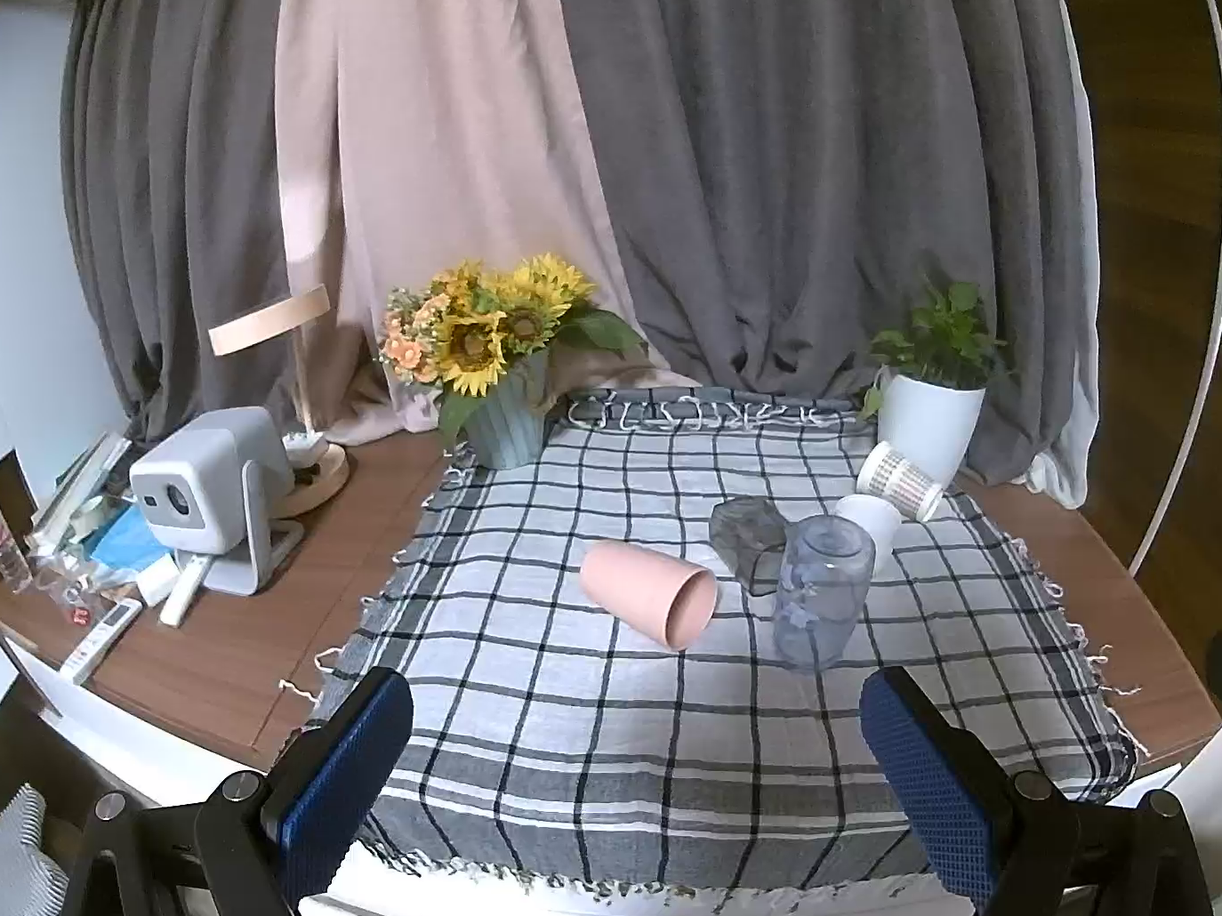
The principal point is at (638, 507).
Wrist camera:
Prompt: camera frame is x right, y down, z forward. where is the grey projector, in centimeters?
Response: (-43.5, -2.5, 43.7)

